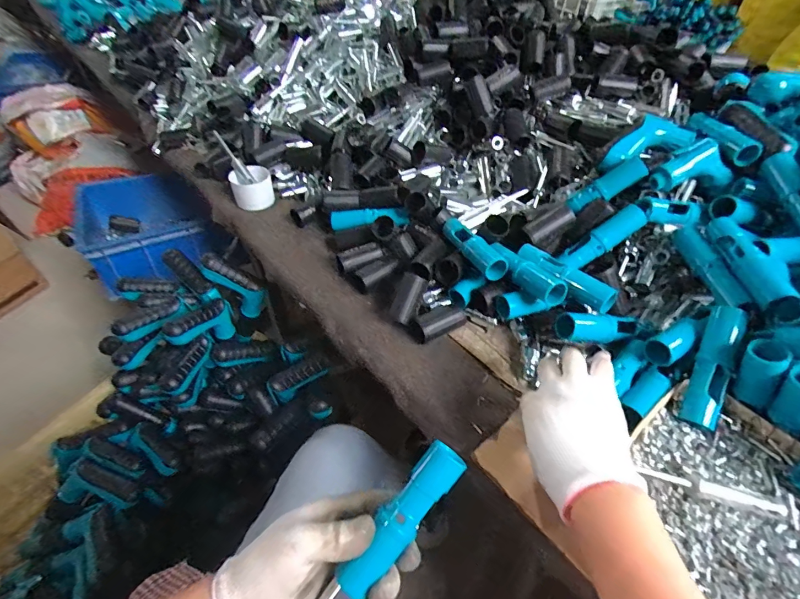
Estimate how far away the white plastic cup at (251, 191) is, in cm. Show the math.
Edge pixels: (230, 188), (273, 188)
Real size ≈ 7.3 cm
Size in the image = 273 - 230 = 43 px
Focal length ≈ 410 px
Depth = focal length × real size / size in the image = 410 × 7.3 / 43 = 69.6 cm
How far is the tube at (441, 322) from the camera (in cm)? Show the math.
Edge pixels: (411, 335), (463, 309)
Real size ≈ 7.3 cm
Size in the image = √((463 - 411)² + (335 - 309)²) = 58 px
Depth = focal length × real size / size in the image = 410 × 7.3 / 58 = 51.6 cm
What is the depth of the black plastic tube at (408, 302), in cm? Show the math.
Edge pixels: (416, 274), (396, 323)
Real size ≈ 6.7 cm
Size in the image = √((416 - 396)² + (323 - 274)²) = 53 px
Depth = focal length × real size / size in the image = 410 × 6.7 / 53 = 51.8 cm
